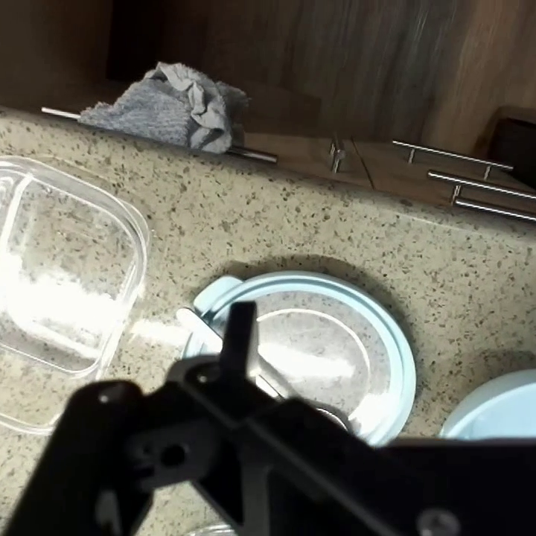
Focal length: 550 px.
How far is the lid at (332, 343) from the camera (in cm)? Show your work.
Actual size ≈ 16.5 cm
Edge pixels: (250, 279), (411, 405)
Apparent size = √((411 - 250)² + (405 - 279)²) = 204 px
Depth = focal length · actual size / apparent size = 550 · 16.5 / 204 = 44.5 cm
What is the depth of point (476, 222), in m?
0.405
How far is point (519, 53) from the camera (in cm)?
114.5
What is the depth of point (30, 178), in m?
0.394
